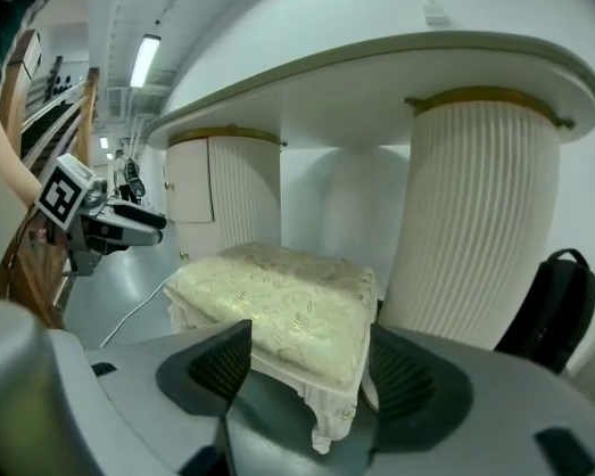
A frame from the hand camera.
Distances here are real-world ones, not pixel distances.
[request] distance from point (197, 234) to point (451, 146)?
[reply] That's roughly 59.1 cm.
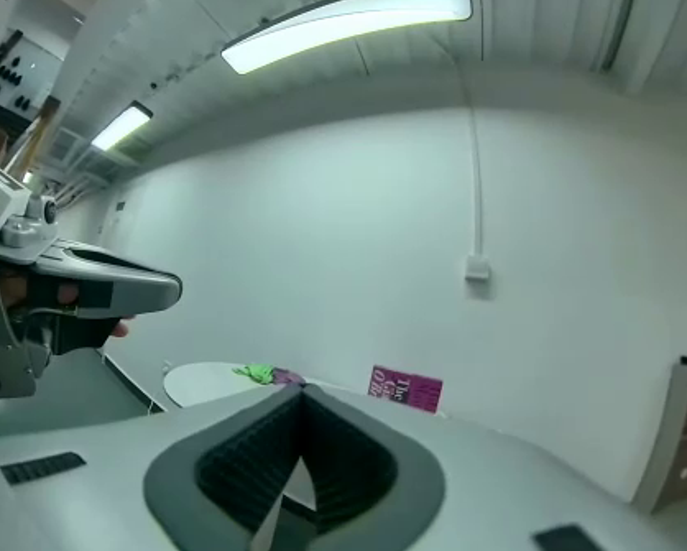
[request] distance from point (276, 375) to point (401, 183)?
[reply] That's roughly 100.3 cm.
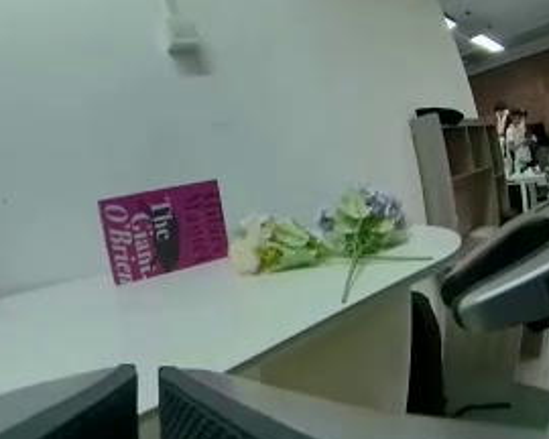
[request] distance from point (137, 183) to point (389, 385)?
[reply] That's roughly 63.0 cm.
